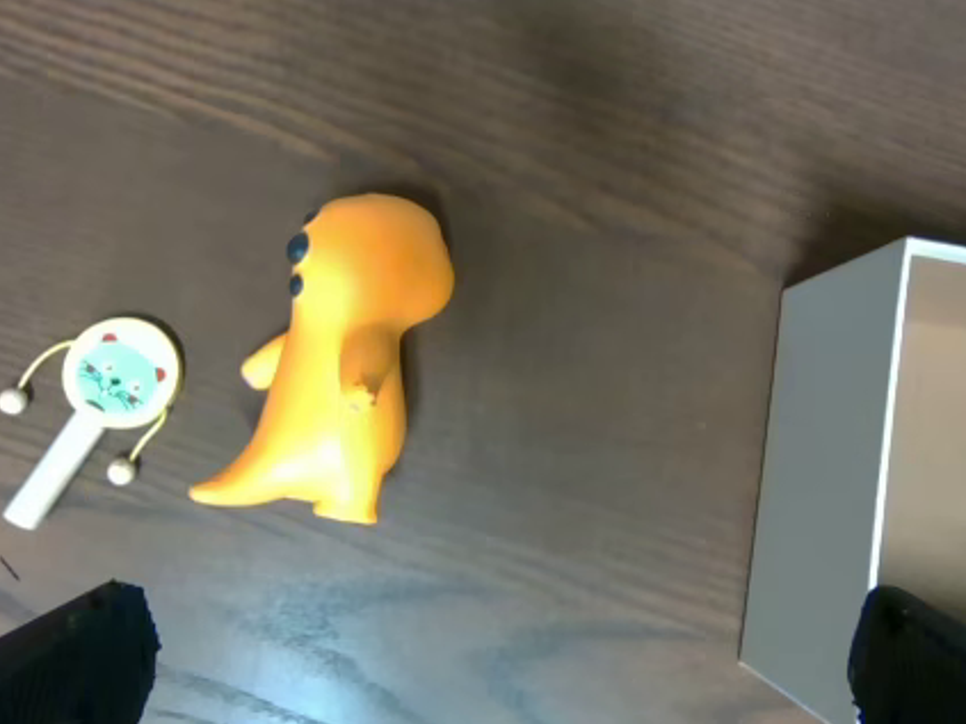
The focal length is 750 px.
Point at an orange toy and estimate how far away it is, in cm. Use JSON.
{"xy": [373, 282], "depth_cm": 29.7}
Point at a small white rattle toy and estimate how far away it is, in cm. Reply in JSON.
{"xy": [124, 362], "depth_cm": 33.6}
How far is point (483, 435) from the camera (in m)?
0.355
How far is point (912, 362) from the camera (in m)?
0.376
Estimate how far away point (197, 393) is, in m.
0.345
